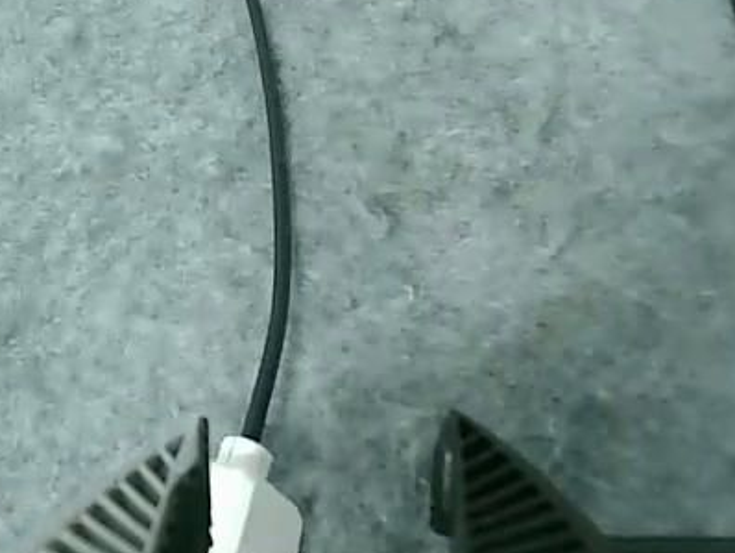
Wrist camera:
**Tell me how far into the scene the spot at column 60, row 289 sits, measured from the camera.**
0.230 m

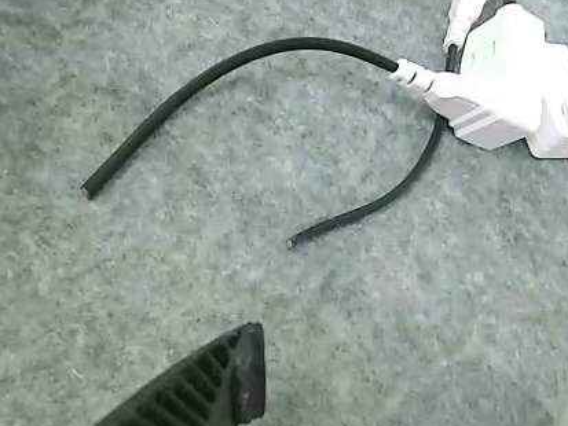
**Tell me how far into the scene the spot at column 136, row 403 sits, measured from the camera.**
0.100 m

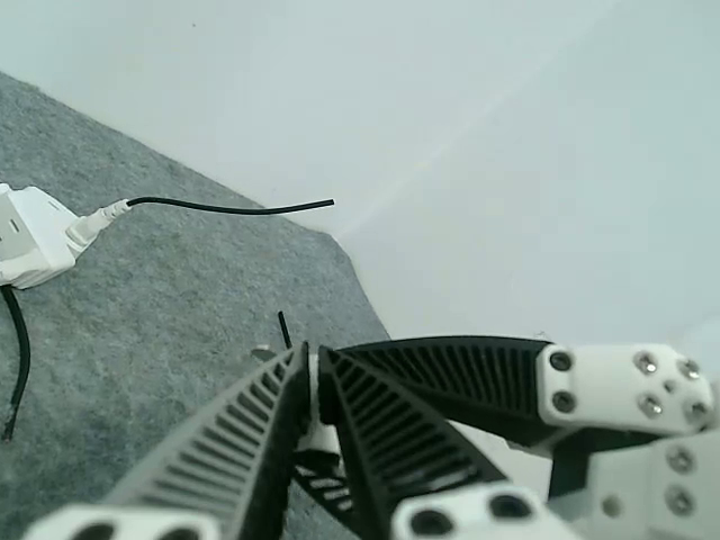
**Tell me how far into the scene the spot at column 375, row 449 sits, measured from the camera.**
0.094 m

